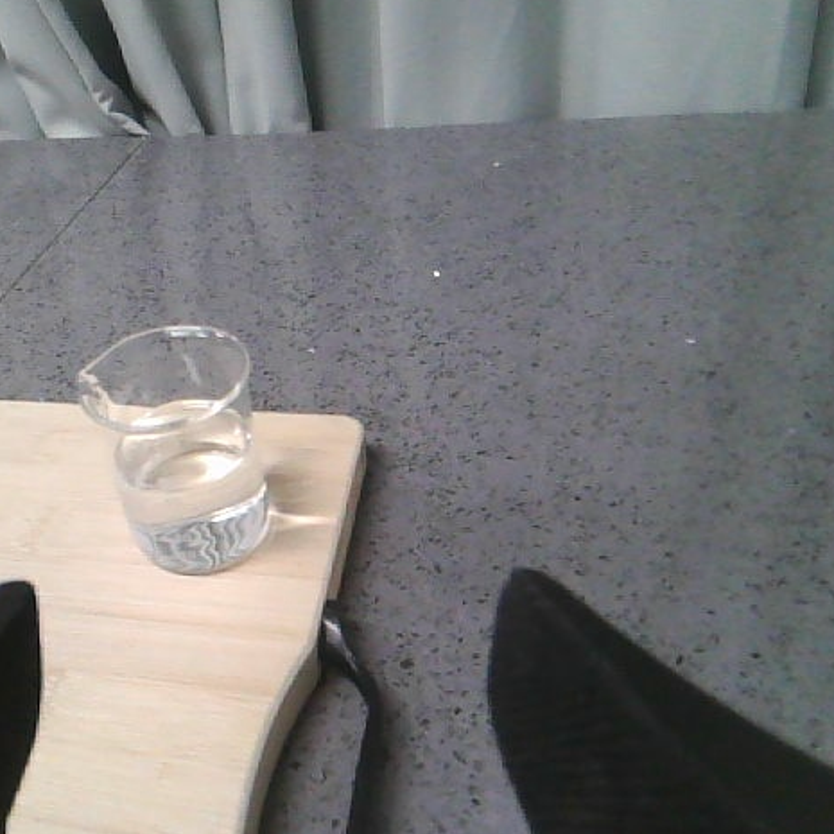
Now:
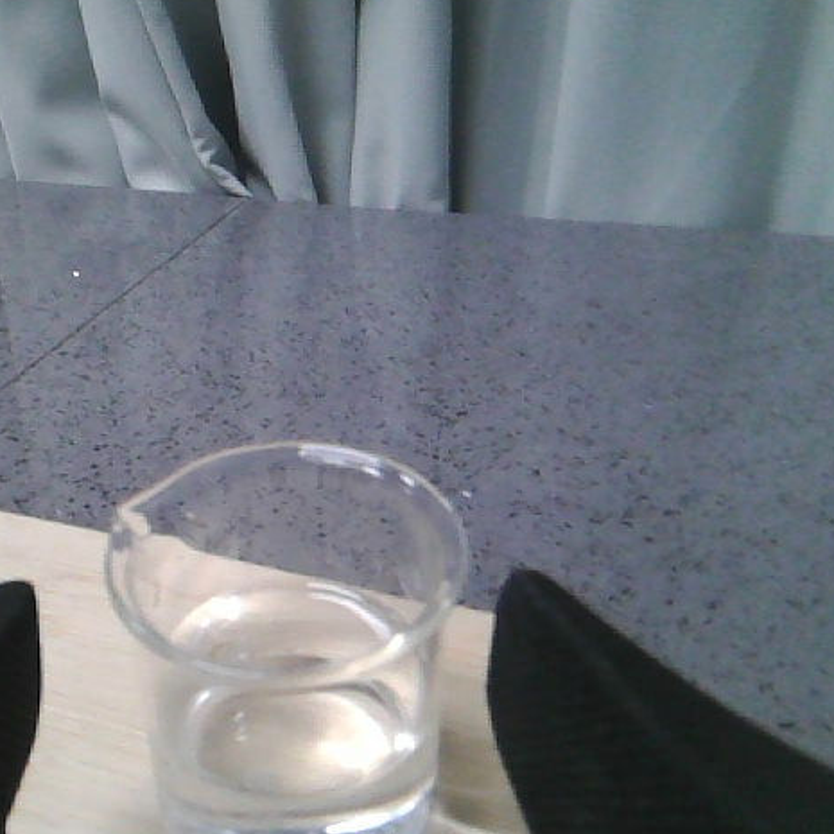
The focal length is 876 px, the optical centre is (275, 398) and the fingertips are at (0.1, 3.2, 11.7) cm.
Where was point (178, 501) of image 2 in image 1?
[110, 371]
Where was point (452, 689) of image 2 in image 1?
[282, 454]
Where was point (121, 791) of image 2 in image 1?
[108, 528]
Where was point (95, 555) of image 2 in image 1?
[72, 416]
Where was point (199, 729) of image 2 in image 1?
[145, 479]
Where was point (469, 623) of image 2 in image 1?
[295, 420]
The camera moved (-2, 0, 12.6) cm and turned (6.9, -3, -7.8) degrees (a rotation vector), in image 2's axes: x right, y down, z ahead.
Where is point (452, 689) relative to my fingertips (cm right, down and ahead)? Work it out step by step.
Match in image 1: (282, 454)
Lens distortion: small
Corrected for the turn = (282, 454) rotated by (-6.9, 3, 7.8) degrees = (313, 565)
Disparity in x = 313 − 452 = -139 px
Pixels from centre = 313 − 275 = 38 px
Depth = (focal length × move right − pixels from centre × move ahead) / disparity = (876 × (-2) − 38 × 12.6) / (-139) = (-1752 − 478.8) / (-139) = -2230.8 / (-139) = 16.0 cm
Right of the camera = (x − centre x) × depth / focal length = (452 − 275) × 16.0 / 876 = 3.2 cm
Down from the camera = (y − centre y) × depth / focal length = (689 − 398) × 16.0 / 876 = 5.3 cm
From the fingertips = (right, down, depth) − fingertips = (3.2, 5.3, 16.0) − (0.1, 3.2, 11.7) = (3.1, 2.1, 4.3) cm
Would closing now pinch that exact spot? no
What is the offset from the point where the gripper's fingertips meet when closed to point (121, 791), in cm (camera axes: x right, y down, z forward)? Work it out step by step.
Match in image 1: (108, 528)
Lens distortion: small
Corrected for the turn = (108, 528) rotated by (-6.9, 3, 7.8) degrees = (128, 615)
Disparity in y = 615 − 791 = -176 px
Pixels from centre = 615 − 398 = 217 px
Depth = (focal length × move down − pixels from centre × move ahead) / disparity = (876 × 0 − 217 × 12.6) / (-176) = (0 − 2734.2) / (-176) = -2734.2 / (-176) = 15.5 cm
Right of the camera = (x − centre x) × depth / focal length = (121 − 275) × 15.5 / 876 = -2.7 cm
Down from the camera = (y − centre y) × depth / focal length = (791 − 398) × 15.5 / 876 = 7.0 cm
From the fingertips = (right, down, depth) − fingertips = (-2.7, 7.0, 15.5) − (0.1, 3.2, 11.7) = (-2.8, 3.8, 3.8) cm
Would closing now pinch that exact spot? no
